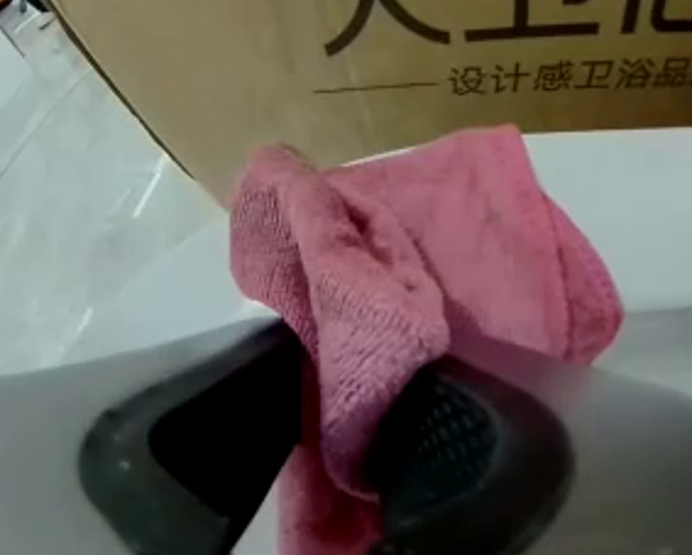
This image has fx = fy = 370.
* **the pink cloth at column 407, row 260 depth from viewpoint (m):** 0.099
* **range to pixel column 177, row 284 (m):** 0.139
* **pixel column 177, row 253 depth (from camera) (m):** 0.143
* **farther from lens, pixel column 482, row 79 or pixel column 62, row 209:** pixel column 62, row 209
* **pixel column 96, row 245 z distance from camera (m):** 0.759
